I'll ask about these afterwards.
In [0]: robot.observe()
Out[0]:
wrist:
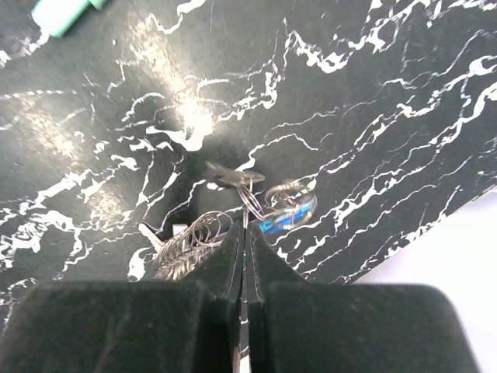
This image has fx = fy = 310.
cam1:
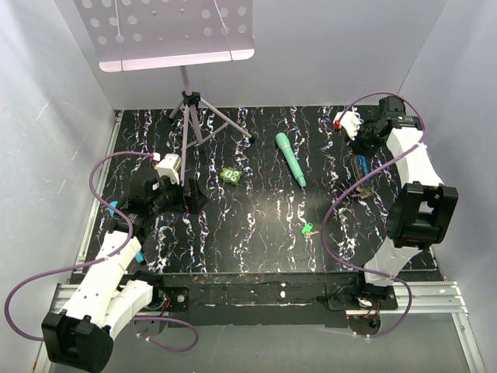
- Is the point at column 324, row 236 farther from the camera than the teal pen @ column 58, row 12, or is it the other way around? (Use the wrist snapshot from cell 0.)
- the point at column 324, row 236
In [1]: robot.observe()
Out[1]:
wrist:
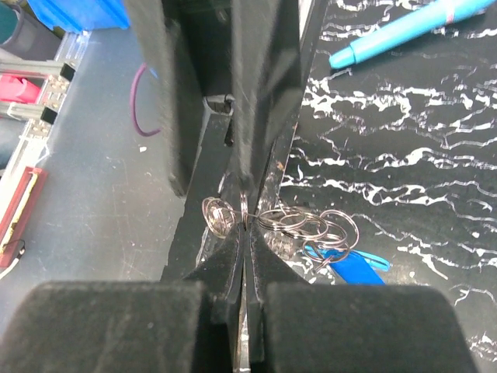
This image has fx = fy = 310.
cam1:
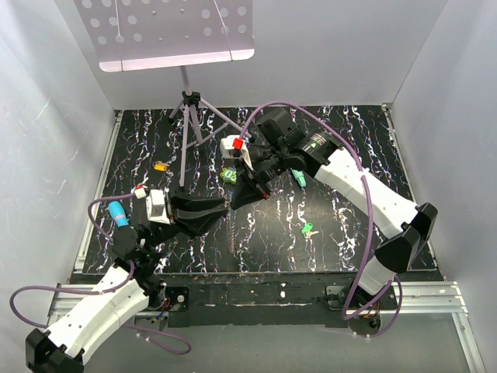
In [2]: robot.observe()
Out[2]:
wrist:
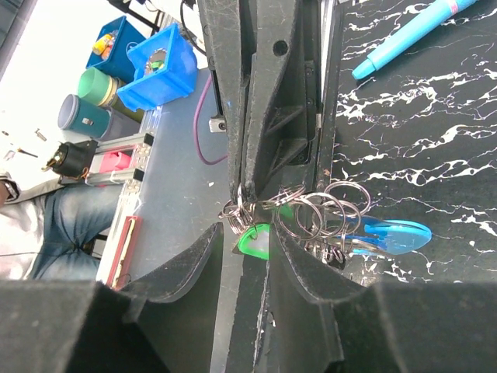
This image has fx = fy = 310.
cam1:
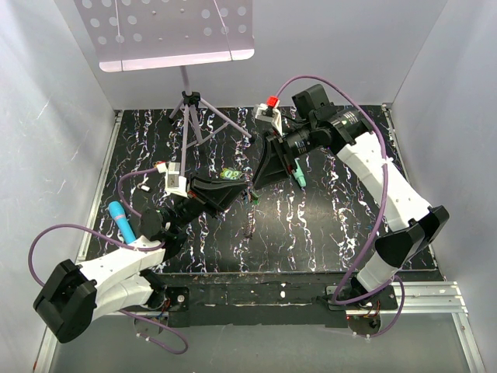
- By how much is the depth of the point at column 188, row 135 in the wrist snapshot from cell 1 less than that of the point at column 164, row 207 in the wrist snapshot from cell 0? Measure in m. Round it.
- 0.15 metres
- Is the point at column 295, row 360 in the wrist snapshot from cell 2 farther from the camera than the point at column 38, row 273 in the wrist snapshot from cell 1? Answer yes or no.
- no
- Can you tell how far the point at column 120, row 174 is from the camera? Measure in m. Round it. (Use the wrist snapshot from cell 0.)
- around 0.27 metres
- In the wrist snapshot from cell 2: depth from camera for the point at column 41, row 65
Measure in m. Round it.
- around 2.00 metres
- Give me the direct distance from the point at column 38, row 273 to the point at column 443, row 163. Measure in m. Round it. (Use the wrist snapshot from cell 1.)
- around 0.70 metres
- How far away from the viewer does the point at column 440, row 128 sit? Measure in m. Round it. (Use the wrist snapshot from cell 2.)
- around 0.45 metres
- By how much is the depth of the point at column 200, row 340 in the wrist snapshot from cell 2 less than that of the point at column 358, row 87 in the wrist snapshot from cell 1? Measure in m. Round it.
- 0.39 metres
